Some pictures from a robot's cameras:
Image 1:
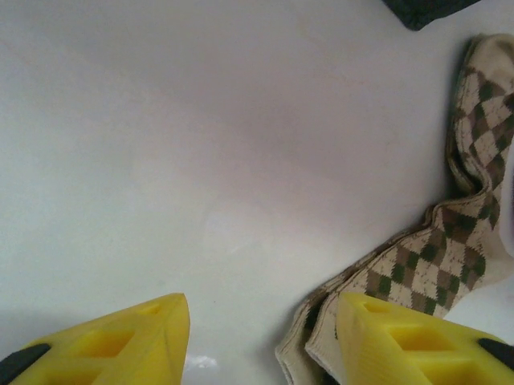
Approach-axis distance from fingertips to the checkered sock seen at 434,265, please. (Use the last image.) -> Along the gripper's pointing direction, the checkered sock seen at 434,265 lies ahead of the fingertips by 10.3 cm.
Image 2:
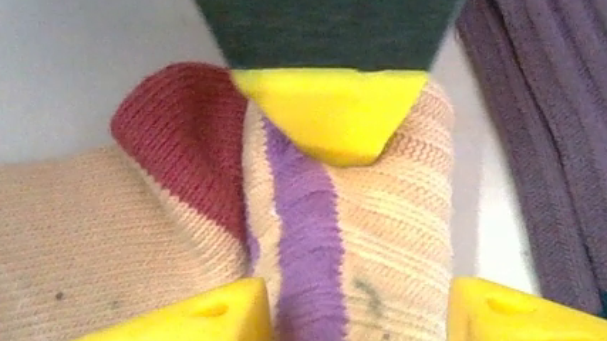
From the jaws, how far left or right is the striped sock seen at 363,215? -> The lateral move that lines the hand up with the striped sock seen at 363,215 is 0.1 cm to the right.
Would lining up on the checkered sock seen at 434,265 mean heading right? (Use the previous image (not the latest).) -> yep
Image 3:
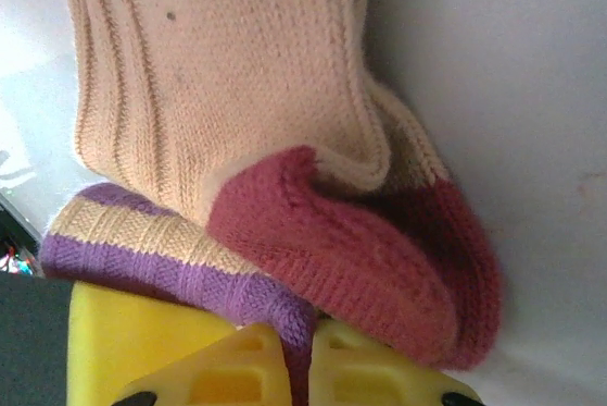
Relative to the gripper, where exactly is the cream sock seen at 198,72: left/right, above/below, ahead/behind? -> To touch the cream sock seen at 198,72, the robot must shift its gripper 1.8 cm to the left, 5.8 cm up and 0.5 cm forward.
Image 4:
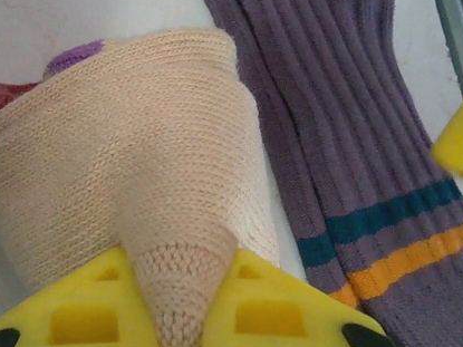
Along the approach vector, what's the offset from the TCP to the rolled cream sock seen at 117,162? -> The rolled cream sock seen at 117,162 lies ahead of the gripper tips, along the gripper axis, by 0.6 cm.
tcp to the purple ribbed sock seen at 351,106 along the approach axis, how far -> The fingertips would draw even with the purple ribbed sock seen at 351,106 after a forward move of 9.7 cm.
